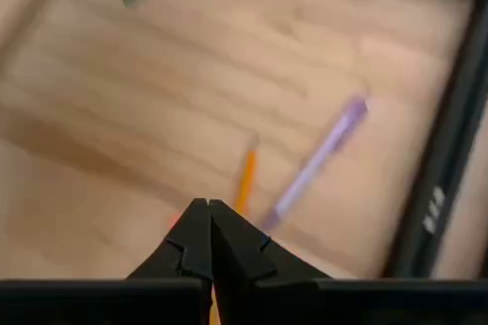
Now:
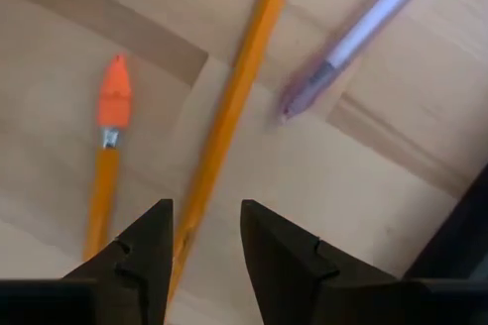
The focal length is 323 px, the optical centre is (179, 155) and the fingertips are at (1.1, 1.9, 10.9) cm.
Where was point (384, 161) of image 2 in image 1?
[317, 258]
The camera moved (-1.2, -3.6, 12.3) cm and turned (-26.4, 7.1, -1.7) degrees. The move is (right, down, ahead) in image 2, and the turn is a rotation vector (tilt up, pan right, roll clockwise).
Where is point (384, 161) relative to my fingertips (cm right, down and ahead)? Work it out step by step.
Same point in image 1: (317, 258)
Lens distortion: small
Corrected for the turn = (317, 258) rotated by (26.4, -7.1, 1.7) degrees = (266, 107)
Shift in x = 266 - 384 = -118 px
Pixels from centre = 266 - 179 = 87 px
Depth = (focal length × move right - pixels from centre × move ahead) / shift = (323 × (-1.2) - 87 × 12.3) / (-118) = (-387.6 - 1070.1) / (-118) = -1457.7 / (-118) = 12.4 cm
Right of the camera = (x - centre x) × depth / focal length = (384 - 179) × 12.4 / 323 = 7.9 cm
Down from the camera = (y - centre y) × depth / focal length = (161 - 155) × 12.4 / 323 = 0.2 cm
Offset = (right, down, depth) - fingertips = (7.9, 0.2, 12.4) - (1.1, 1.9, 10.9) = (6.8, -1.7, 1.5) cm
Between the fingers? no
